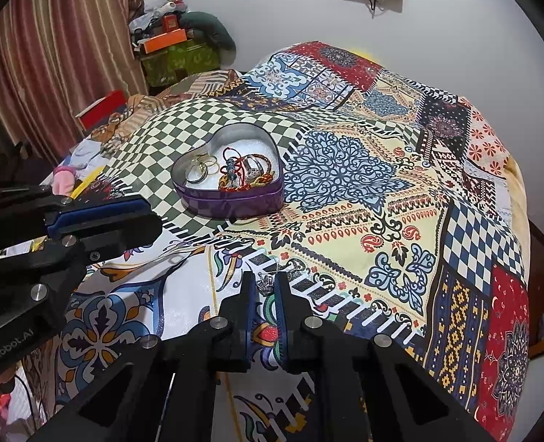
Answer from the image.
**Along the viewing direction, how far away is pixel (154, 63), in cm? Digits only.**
112.1

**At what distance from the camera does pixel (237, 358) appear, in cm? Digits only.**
6.4

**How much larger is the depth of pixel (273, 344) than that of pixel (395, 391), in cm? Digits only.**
6.1

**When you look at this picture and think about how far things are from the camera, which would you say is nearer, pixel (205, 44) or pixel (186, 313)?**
pixel (186, 313)

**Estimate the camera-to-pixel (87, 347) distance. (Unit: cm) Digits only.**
8.2

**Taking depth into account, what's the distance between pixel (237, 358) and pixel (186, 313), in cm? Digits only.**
5.9

